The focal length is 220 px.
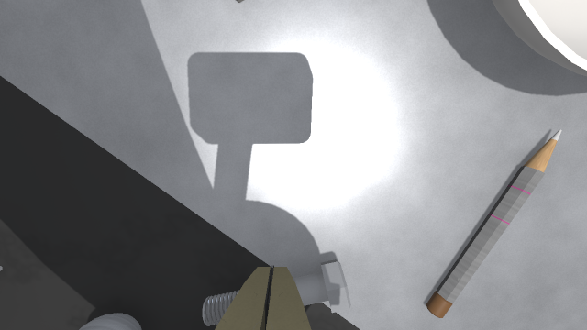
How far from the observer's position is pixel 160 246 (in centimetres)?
14.3

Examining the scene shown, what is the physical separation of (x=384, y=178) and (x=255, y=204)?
81 mm

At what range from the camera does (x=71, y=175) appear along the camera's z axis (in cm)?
13.4

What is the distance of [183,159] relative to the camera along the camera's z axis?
0.133 metres

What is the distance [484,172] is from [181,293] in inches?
8.22

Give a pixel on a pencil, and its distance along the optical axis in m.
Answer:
(492, 229), 0.135 m

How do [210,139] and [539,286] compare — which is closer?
[210,139]

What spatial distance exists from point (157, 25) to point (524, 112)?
0.211 metres

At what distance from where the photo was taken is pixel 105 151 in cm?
13.1

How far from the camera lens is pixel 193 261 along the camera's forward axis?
0.478ft

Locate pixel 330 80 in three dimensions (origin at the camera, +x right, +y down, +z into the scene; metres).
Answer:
(0.021, -0.047, 0.126)

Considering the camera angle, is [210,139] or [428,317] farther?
[428,317]

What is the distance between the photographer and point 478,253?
0.137 m

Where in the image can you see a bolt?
[307,290]

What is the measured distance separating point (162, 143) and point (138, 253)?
7.4 centimetres

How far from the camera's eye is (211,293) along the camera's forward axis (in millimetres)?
151

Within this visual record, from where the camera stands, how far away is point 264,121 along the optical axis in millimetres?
130

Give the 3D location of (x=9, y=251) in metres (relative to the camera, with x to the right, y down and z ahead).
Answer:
(-0.180, 0.055, 0.143)
